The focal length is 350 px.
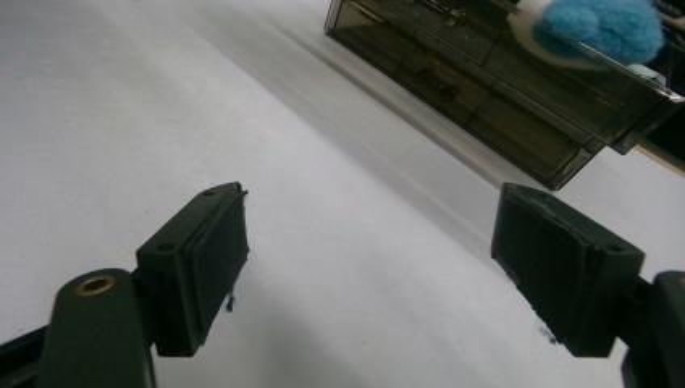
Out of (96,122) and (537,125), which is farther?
(537,125)

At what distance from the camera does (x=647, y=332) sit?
0.063 metres

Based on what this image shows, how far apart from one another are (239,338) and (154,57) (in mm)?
179

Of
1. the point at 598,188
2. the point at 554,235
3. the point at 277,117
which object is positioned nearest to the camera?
the point at 554,235

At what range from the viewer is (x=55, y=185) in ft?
0.444

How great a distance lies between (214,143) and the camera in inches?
7.02

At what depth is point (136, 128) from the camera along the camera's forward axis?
16.8 centimetres

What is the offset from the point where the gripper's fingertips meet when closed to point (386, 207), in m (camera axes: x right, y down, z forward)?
(0.015, 0.001, 0.074)

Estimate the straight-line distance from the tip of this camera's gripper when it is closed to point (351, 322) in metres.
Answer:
0.050

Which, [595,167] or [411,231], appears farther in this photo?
[595,167]

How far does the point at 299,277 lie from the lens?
0.467 ft

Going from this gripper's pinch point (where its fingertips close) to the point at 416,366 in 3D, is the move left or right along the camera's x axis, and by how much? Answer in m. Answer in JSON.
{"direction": "right", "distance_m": 0.019}

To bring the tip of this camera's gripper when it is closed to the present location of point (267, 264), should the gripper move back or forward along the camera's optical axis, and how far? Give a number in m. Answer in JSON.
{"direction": "forward", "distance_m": 0.029}

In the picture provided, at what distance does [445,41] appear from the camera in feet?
0.608

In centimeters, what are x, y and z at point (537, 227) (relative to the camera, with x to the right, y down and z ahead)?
(4.7, 0.8, 8.4)

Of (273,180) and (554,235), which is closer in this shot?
(554,235)

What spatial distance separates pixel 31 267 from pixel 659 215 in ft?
1.312

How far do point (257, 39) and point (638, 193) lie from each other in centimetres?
34.5

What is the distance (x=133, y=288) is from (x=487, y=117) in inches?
10.07

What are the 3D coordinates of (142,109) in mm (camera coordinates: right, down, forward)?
(-102, -43, 179)

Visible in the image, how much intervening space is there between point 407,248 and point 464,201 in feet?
0.203

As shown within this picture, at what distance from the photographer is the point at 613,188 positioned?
29.3cm

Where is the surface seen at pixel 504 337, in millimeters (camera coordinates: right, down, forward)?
(72, 63, 154)

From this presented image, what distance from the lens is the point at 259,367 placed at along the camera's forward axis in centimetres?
11.5

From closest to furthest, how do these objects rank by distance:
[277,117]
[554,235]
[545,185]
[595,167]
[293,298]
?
[554,235] → [293,298] → [277,117] → [545,185] → [595,167]

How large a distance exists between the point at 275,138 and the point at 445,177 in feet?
0.354

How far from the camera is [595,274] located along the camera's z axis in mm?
68
